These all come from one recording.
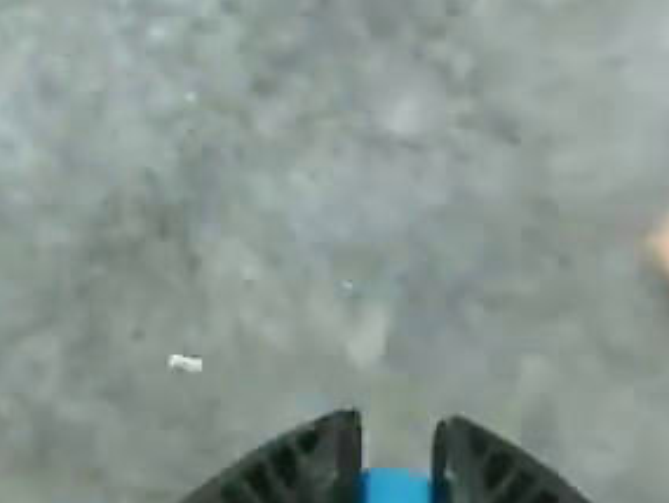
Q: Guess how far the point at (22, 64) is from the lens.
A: 149mm.
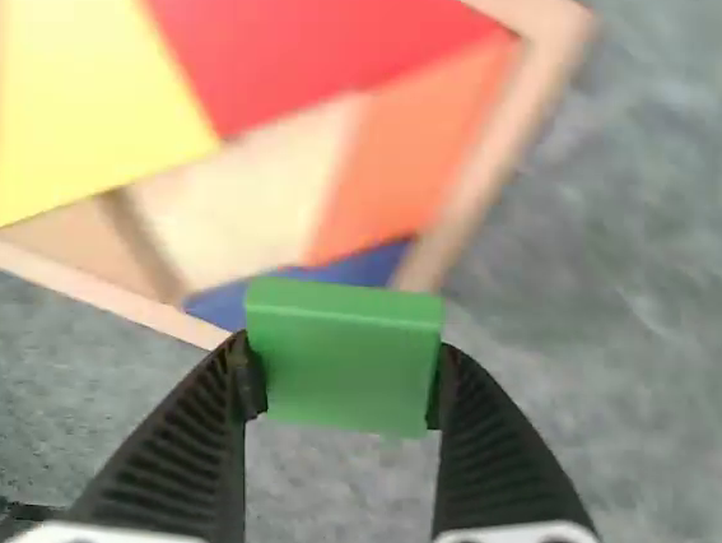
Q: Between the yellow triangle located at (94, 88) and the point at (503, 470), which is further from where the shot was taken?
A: The yellow triangle located at (94, 88).
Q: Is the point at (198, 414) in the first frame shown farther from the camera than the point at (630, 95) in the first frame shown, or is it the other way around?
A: The point at (198, 414) in the first frame shown.
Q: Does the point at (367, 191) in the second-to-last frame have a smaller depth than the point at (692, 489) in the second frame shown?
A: Yes.
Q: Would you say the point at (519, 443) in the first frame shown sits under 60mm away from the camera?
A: No.
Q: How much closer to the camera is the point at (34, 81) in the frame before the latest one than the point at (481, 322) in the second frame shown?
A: 25mm.
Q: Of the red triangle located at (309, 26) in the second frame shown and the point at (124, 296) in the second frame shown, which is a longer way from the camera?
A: The point at (124, 296) in the second frame shown.
